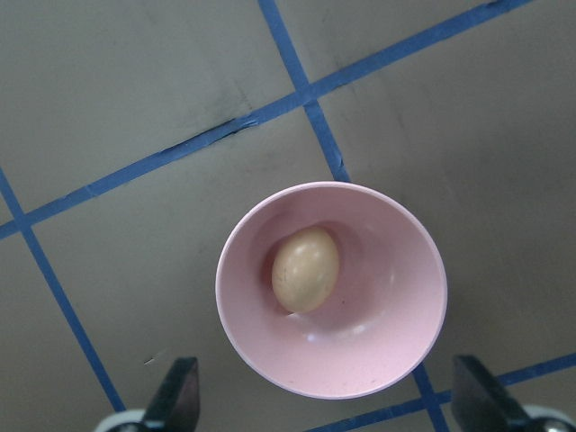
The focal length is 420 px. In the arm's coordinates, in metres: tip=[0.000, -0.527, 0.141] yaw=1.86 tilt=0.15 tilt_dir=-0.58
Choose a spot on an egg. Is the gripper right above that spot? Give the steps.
Egg: pixel (307, 268)
Spot straight below the gripper: (329, 273)
Offset right in the picture ≈ -0.014 m
Offset up in the picture ≈ 0.004 m
Picture right, in the arm's axes = (cos(yaw), sin(yaw)) = (cos(1.86), sin(1.86)) = (-0.285, 0.958)
Picture up, in the arm's axes = (-sin(yaw), cos(yaw)) = (-0.958, -0.285)
Move = offset right * picture right + offset up * picture up = -0.014 * (-0.285, 0.958) + 0.004 * (-0.958, -0.285) = (0.000, -0.015) m
Target = tip + move = (0.000, -0.527) + (0.000, -0.015) = (0.000, -0.542) m
Distance to move = sqrt(0.000^2 + (-0.015)^2) = 0.015 m
Lined up (within 0.02 m)? 0.015 < 0.02, so yes
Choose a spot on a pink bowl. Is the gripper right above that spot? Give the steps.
Pink bowl: pixel (396, 341)
Spot straight below the gripper: (329, 273)
Offset right in the picture ≈ 0.042 m
Offset up in the picture ≈ -0.042 m
Picture right, in the arm's axes = (cos(yaw), sin(yaw)) = (cos(1.86), sin(1.86)) = (-0.285, 0.958)
Picture up, in the arm's axes = (-sin(yaw), cos(yaw)) = (-0.958, -0.285)
Move = offset right * picture right + offset up * picture up = 0.042 * (-0.285, 0.958) + (-0.042) * (-0.958, -0.285) = (0.028, 0.052) m
Target = tip + move = (0.000, -0.527) + (0.028, 0.052) = (0.028, -0.475) m
Distance to move = sqrt(0.028^2 + 0.052^2) = 0.059 m
Lined up (within 0.02 m)? 0.059 >= 0.02, so no
